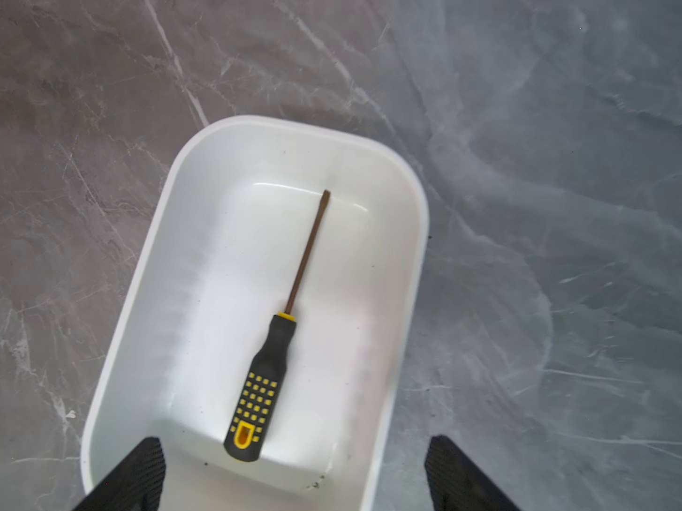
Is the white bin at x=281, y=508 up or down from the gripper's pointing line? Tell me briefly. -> You'd move down.
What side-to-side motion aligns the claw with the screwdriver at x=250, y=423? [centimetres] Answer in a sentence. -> Compared with the fingertips, the screwdriver at x=250, y=423 sits off to the side by 3.5 centimetres to the left.
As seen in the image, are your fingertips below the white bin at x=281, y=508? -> No.
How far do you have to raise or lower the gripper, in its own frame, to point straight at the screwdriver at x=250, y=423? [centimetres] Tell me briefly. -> Move the gripper 9.6 centimetres down.
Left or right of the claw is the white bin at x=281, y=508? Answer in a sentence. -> With respect to the fingers, the white bin at x=281, y=508 is located on the left.
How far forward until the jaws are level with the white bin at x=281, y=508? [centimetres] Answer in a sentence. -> Only counting the approach direction, the white bin at x=281, y=508 is forward of the fingertip plane by 6.5 centimetres.
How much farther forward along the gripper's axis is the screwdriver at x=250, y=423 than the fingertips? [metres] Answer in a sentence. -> The forward offset of the screwdriver at x=250, y=423 from the gripper's fingertips along the gripper's axis is 0.089 metres.
